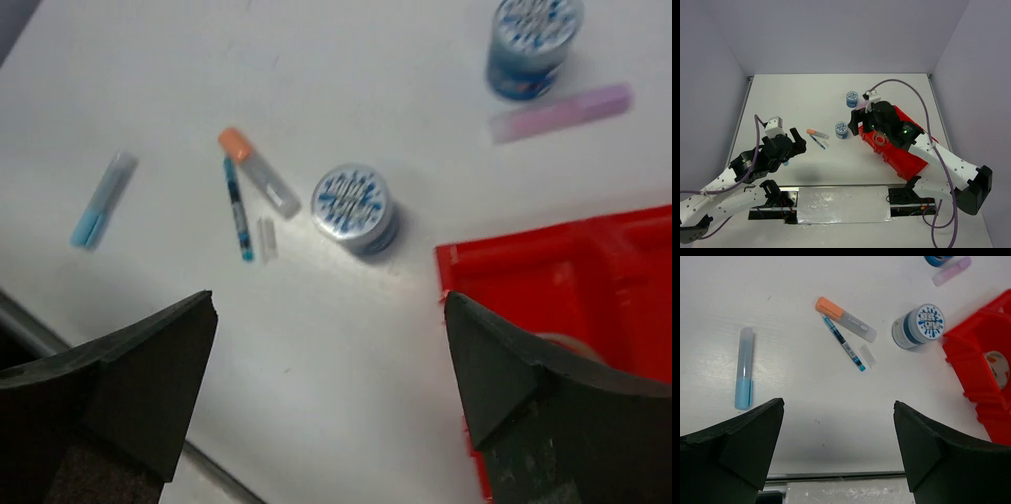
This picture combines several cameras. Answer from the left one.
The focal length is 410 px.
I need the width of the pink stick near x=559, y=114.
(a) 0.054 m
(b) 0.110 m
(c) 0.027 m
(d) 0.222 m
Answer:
(c) 0.027 m
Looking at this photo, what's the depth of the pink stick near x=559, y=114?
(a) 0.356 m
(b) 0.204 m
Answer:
(a) 0.356 m
